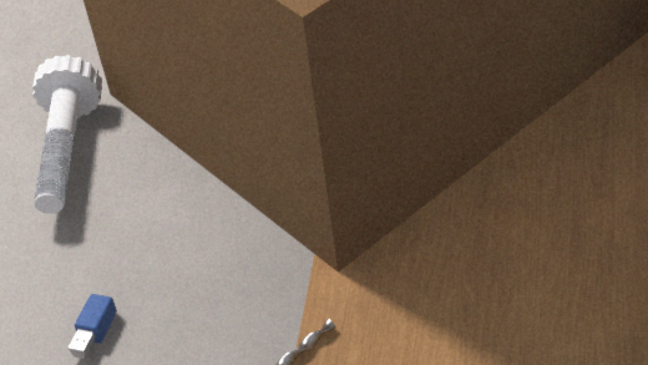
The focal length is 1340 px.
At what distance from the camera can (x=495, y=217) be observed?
70.7 cm

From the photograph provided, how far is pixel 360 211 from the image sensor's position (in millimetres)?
677

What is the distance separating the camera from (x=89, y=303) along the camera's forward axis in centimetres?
67.7

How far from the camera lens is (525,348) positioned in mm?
647

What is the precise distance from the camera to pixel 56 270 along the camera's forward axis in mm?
712

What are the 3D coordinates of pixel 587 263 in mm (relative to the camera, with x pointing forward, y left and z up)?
(679, -135, -41)

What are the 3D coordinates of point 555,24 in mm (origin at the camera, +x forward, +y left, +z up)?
(716, -124, 85)

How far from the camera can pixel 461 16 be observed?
25.63 inches

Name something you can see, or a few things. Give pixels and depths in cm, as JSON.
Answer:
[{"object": "bolt", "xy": [66, 104], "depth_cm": 76.2}, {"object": "plug", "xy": [92, 324], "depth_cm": 66.8}]

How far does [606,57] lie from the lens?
0.776 metres

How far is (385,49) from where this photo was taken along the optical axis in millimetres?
621
